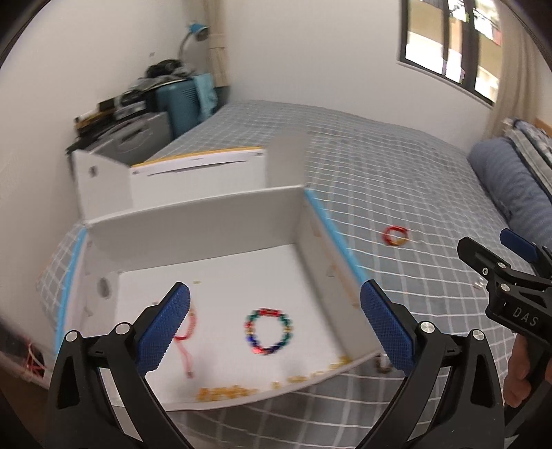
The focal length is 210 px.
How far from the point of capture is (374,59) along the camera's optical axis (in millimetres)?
773

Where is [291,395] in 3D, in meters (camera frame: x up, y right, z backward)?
(-0.206, 0.020, -0.198)

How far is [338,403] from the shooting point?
7.34 inches

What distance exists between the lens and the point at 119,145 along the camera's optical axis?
1.887 feet

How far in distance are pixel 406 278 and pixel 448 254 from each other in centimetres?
17.2

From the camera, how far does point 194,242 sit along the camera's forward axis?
30.6 centimetres

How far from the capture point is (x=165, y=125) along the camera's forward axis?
2.550 ft

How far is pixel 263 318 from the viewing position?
0.274 metres

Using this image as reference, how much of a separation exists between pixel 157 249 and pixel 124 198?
19.8 cm

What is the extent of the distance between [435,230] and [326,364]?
1.423 feet

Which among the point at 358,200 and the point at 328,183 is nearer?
the point at 358,200

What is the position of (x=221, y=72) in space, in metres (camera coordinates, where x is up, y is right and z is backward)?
(0.859, -0.296, -0.925)

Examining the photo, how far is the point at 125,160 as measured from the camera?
2.029ft

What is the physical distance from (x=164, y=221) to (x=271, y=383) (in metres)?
0.254

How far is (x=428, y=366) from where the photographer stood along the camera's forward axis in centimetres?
4.2

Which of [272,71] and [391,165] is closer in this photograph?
[391,165]

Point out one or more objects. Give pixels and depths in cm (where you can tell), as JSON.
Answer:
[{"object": "white cardboard box", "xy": [193, 228], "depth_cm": 28.7}, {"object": "multicoloured bead bracelet", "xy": [269, 332]}]

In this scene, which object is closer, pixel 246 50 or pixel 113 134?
pixel 113 134
